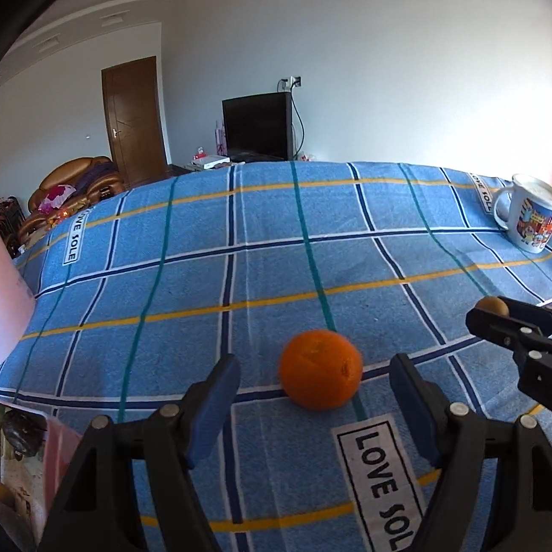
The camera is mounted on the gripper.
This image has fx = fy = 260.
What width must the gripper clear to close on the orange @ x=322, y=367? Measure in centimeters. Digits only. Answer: 4.5
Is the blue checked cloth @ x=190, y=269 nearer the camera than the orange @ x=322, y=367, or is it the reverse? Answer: orange
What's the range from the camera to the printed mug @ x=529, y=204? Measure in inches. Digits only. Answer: 9.7
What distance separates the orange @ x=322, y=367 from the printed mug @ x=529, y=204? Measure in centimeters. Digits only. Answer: 34.9
